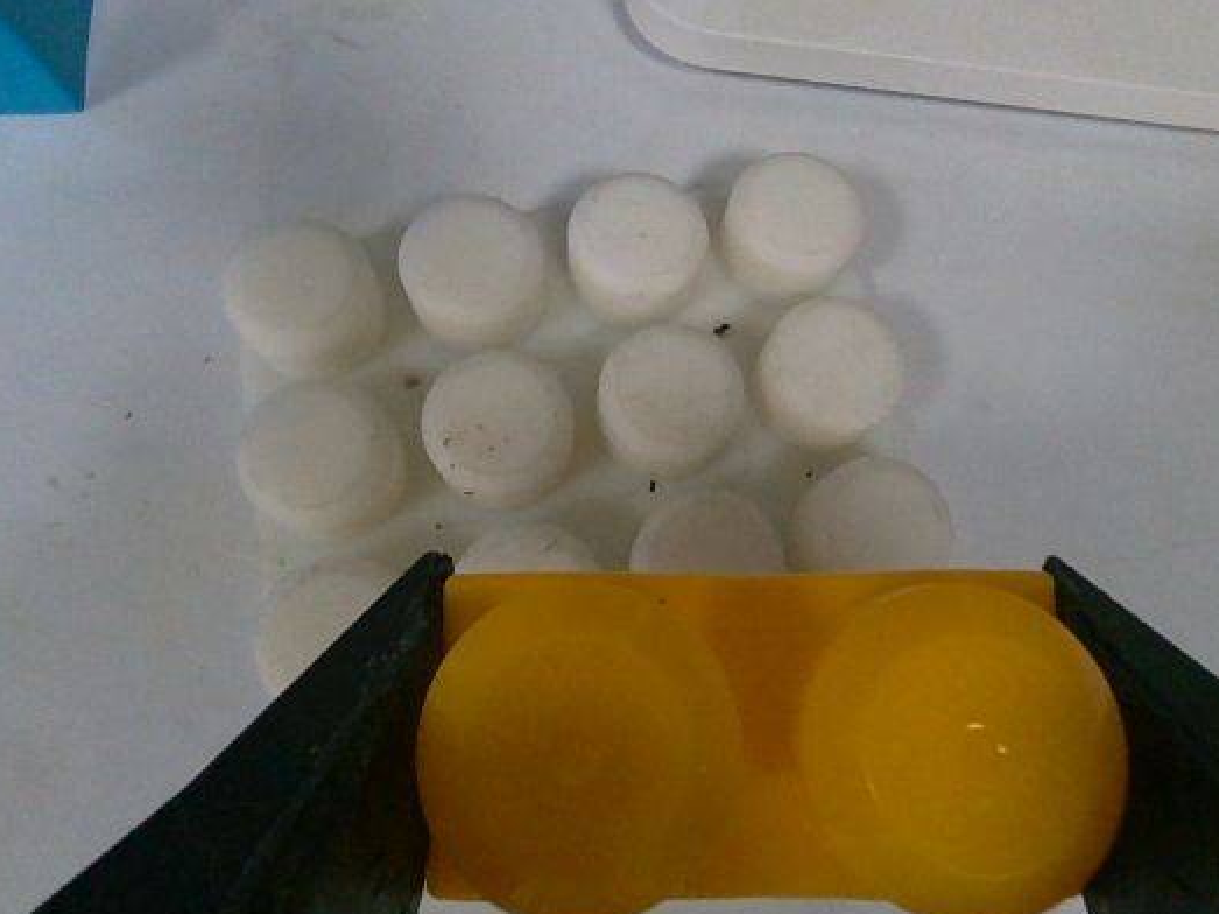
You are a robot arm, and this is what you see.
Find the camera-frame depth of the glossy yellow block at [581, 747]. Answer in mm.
In camera coordinates, the glossy yellow block at [581, 747] has a depth of 69 mm.
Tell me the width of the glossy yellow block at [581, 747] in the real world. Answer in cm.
For the glossy yellow block at [581, 747], the width is 2.8 cm.
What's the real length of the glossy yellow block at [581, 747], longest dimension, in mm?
Taking its longest dimension, the glossy yellow block at [581, 747] measures about 55 mm.
